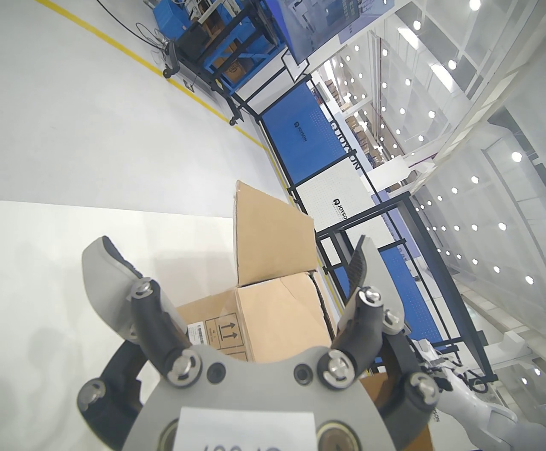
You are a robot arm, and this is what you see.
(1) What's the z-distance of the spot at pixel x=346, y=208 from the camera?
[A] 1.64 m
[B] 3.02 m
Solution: B
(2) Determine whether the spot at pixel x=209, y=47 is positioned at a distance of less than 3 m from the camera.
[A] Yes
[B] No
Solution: A
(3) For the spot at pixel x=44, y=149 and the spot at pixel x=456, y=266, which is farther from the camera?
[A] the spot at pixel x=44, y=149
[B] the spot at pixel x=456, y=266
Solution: B
